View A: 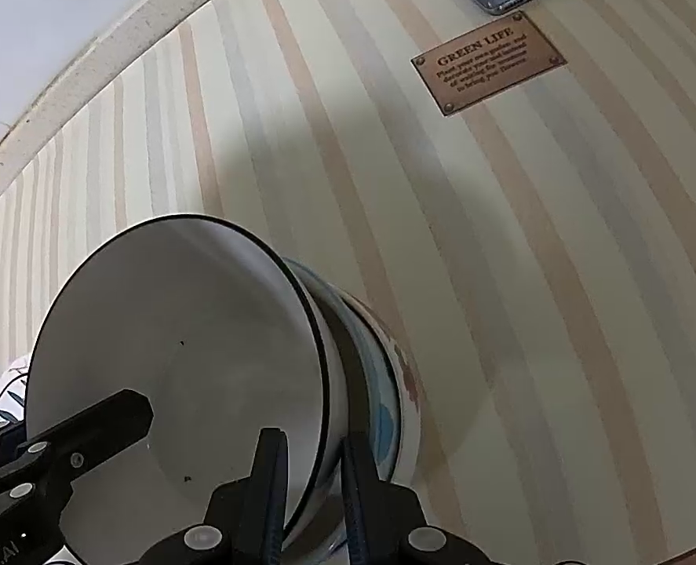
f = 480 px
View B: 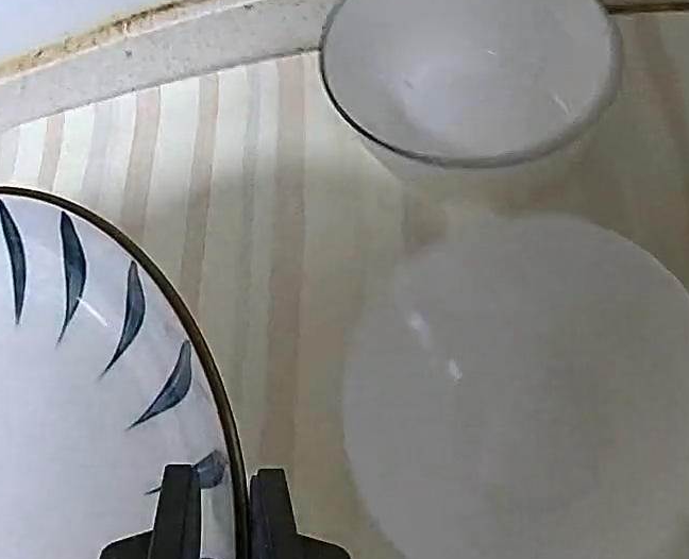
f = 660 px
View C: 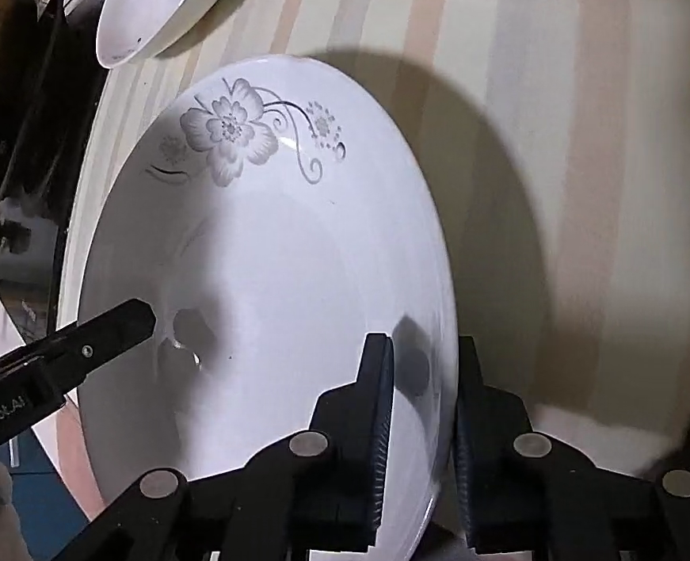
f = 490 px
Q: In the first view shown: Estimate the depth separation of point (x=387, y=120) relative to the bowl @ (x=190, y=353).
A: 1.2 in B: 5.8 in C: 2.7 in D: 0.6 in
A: C
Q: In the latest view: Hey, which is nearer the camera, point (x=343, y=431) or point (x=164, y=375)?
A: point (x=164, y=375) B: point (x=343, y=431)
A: B
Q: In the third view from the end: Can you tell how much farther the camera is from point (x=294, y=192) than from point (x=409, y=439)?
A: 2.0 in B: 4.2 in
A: B
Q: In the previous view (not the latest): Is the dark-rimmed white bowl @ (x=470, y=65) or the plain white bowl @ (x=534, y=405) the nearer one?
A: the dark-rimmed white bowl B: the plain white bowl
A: B
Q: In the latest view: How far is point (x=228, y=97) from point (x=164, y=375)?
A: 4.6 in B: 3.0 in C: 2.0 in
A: A
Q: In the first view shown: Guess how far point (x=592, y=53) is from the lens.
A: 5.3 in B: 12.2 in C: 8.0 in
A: C
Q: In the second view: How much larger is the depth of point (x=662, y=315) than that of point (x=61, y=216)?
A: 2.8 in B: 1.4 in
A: B
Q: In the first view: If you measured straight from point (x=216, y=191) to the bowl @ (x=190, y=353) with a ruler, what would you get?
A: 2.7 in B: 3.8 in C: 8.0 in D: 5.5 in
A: D
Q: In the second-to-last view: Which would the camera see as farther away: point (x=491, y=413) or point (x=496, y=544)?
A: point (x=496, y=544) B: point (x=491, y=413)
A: B
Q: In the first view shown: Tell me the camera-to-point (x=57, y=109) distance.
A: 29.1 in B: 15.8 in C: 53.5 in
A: B
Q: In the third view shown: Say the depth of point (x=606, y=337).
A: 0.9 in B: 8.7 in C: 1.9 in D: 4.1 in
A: D
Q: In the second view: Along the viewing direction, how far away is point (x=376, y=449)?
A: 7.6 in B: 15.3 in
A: A
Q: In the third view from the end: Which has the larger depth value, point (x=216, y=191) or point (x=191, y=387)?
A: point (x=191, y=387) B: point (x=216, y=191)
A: B
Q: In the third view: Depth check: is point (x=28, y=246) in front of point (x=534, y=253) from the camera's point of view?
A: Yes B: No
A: B
